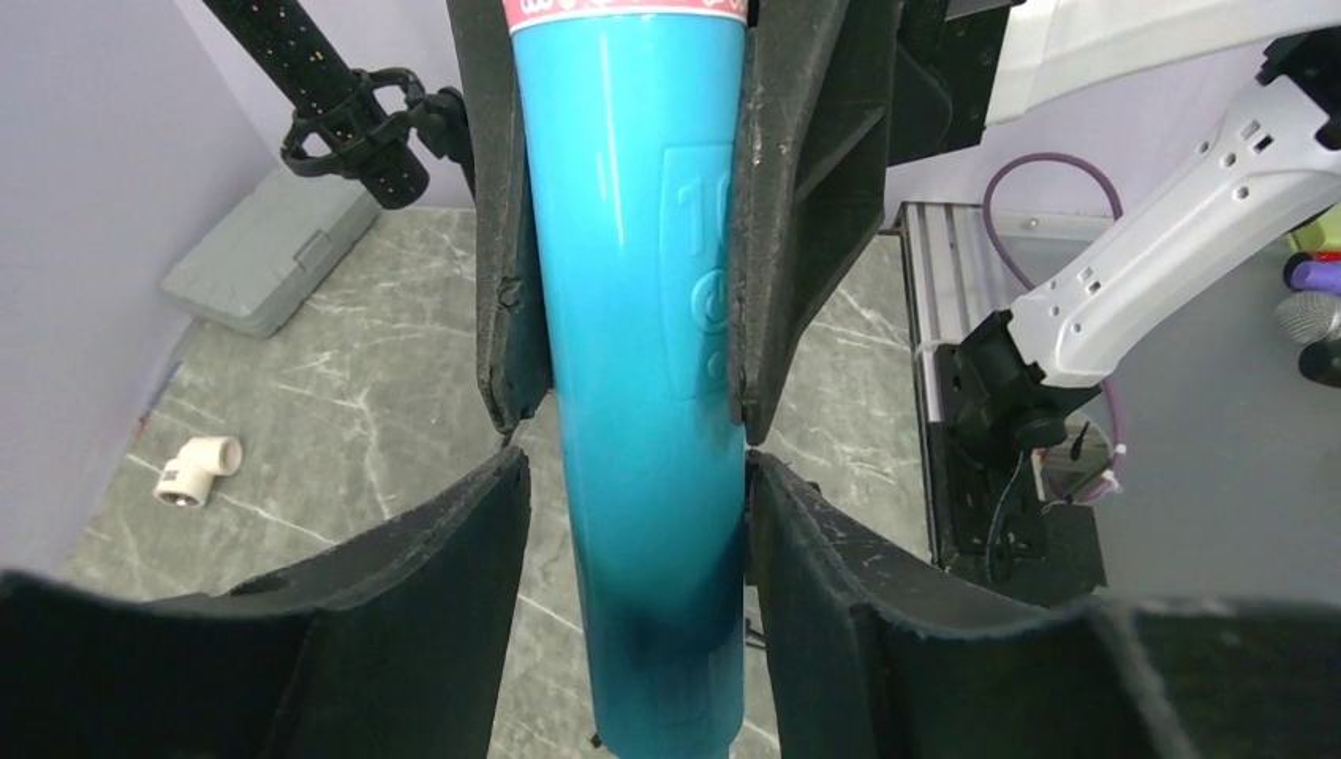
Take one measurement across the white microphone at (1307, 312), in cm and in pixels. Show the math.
Real size: about 4.8 cm
Endpoints: (1307, 291), (1307, 343)
Size in pixels = 343 - 291 = 52 px
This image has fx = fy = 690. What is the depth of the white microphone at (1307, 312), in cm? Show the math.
Distance from the camera = focal length * real size / size in pixels = 690 * 4.8 / 52 = 63.7 cm
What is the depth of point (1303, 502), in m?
0.55
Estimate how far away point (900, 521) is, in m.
0.56
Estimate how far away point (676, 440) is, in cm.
11.0
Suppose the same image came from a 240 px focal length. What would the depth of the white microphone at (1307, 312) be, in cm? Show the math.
Distance from the camera = focal length * real size / size in pixels = 240 * 4.8 / 52 = 22.2 cm
